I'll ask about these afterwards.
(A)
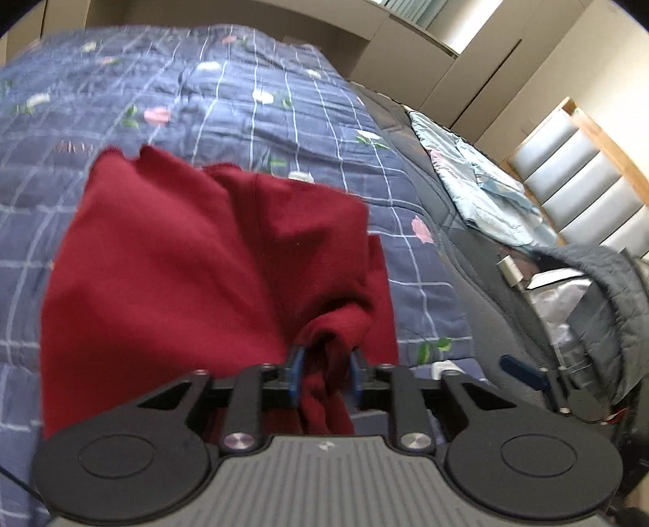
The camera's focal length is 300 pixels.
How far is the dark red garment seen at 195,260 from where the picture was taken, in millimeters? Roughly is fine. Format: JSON {"result_mm": 164}
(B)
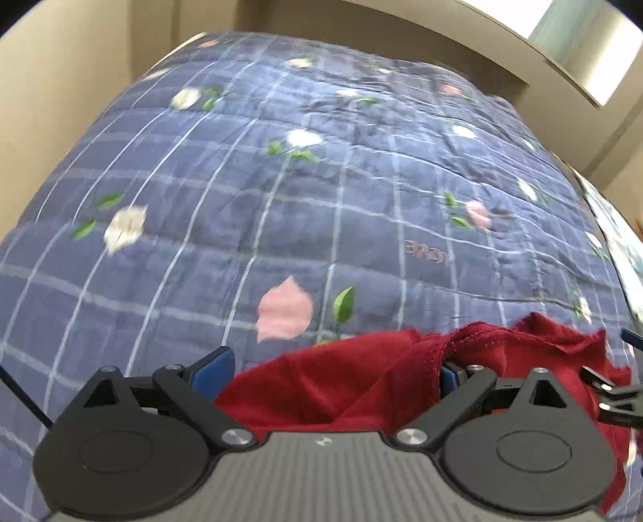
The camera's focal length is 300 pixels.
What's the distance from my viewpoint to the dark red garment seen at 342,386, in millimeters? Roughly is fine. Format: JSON {"result_mm": 189}
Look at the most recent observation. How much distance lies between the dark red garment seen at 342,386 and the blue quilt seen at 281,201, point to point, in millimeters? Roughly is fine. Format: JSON {"result_mm": 183}
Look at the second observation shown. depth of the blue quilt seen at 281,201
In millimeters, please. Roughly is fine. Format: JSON {"result_mm": 283}
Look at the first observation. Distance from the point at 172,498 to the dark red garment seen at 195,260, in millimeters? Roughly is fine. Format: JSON {"result_mm": 144}
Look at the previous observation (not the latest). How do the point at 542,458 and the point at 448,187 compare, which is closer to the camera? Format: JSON {"result": "point at 542,458"}
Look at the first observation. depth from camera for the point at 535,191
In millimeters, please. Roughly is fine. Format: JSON {"result_mm": 1139}
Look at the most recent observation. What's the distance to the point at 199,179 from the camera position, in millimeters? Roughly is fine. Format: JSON {"result_mm": 273}
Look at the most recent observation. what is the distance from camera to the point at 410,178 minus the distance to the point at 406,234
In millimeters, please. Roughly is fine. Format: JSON {"result_mm": 61}
